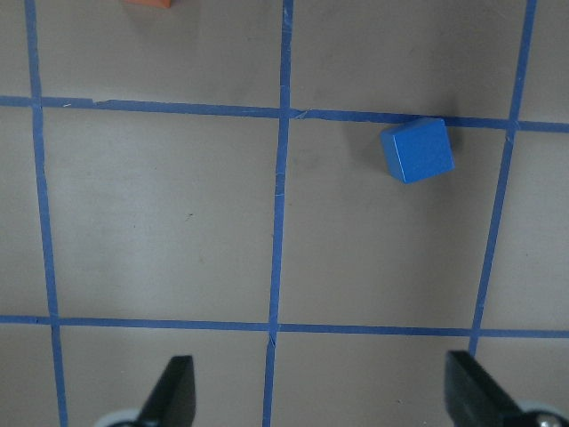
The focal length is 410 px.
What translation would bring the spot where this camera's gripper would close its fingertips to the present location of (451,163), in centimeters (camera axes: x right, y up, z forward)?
(14.1, 10.5, 22.6)

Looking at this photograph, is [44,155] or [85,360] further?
[85,360]

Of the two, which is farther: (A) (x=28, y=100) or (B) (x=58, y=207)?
(B) (x=58, y=207)

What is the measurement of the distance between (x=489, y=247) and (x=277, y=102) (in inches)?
11.19

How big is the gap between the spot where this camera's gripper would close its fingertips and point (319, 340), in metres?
0.335

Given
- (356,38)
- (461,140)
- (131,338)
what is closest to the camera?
(356,38)

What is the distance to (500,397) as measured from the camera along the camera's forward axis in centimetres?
11.3

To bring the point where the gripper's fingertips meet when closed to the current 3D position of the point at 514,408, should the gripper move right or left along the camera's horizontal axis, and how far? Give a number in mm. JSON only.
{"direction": "right", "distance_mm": 50}

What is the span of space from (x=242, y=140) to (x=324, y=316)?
219mm

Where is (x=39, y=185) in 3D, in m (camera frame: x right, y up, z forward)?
(-0.261, 0.026, 0.427)

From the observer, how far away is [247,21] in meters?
0.398

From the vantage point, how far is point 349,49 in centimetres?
40.7

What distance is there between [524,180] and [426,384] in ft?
0.874

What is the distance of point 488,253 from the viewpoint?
0.463 m

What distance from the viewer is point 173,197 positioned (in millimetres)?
435

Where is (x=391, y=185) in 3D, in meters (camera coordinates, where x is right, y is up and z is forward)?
(0.109, 0.027, 0.441)

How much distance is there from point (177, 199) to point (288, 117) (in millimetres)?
145

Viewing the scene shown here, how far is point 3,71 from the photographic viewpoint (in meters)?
0.400

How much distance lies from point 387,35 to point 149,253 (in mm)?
336

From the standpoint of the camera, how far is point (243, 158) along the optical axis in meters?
0.429

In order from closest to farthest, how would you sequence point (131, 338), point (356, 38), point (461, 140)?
point (356, 38) → point (461, 140) → point (131, 338)

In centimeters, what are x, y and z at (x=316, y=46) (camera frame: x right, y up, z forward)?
(2.6, 16.2, 40.5)

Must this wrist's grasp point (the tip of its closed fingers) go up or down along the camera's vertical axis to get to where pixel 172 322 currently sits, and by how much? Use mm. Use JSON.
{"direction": "down", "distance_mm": 68}

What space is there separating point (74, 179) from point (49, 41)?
135mm

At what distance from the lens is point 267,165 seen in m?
0.431

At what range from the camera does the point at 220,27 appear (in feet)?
1.305

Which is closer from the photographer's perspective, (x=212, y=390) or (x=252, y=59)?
(x=252, y=59)
